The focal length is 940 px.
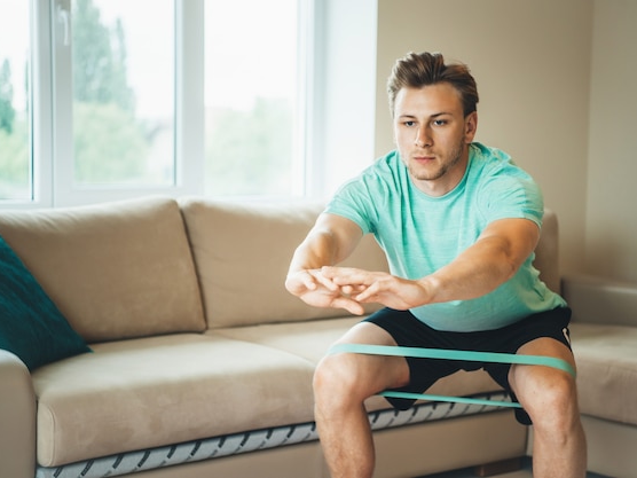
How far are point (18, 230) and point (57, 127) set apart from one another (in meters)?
0.67

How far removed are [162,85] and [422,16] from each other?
1125 mm

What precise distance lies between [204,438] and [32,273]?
2.58ft

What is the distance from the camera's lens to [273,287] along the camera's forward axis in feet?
11.1

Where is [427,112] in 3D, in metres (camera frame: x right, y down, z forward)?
(0.28, -0.33, 2.43)

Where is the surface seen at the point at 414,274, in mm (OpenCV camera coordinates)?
(260, 96, 2560)

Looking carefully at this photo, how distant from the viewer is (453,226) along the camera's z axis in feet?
8.20

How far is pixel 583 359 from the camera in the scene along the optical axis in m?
3.08

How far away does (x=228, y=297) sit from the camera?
331 centimetres

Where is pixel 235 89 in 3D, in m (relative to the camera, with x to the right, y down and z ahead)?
(-0.35, -0.63, 4.03)

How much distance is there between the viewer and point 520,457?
135 inches

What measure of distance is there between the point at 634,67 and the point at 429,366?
98.1 inches

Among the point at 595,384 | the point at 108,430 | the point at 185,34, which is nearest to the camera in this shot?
the point at 108,430

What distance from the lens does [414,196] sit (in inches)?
101

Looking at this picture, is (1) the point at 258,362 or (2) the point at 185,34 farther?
(2) the point at 185,34

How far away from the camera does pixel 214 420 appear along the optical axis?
256cm

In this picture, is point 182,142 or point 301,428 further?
point 182,142

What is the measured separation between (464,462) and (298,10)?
212cm

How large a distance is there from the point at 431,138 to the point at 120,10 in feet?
5.59

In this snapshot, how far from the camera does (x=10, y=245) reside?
2.89 m

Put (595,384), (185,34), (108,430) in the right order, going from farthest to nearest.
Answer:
(185,34) > (595,384) > (108,430)

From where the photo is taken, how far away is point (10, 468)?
227 centimetres

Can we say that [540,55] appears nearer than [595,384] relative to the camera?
No
